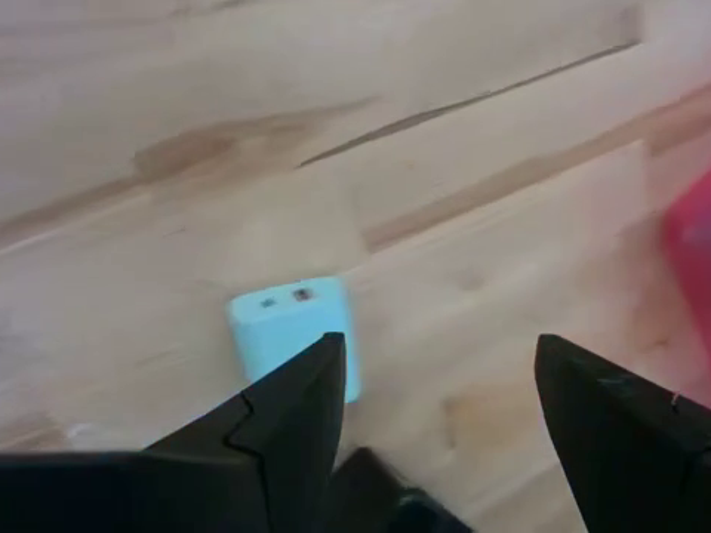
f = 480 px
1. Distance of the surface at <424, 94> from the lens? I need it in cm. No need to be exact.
Approximately 19 centimetres.
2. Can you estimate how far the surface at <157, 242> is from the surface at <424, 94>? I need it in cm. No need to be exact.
My estimate is 12 centimetres.
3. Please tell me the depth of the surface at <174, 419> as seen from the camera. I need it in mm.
200 millimetres.
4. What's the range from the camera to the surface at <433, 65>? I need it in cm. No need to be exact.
Roughly 19 centimetres.
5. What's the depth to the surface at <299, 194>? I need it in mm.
189 millimetres or so.
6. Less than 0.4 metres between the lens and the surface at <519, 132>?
Yes
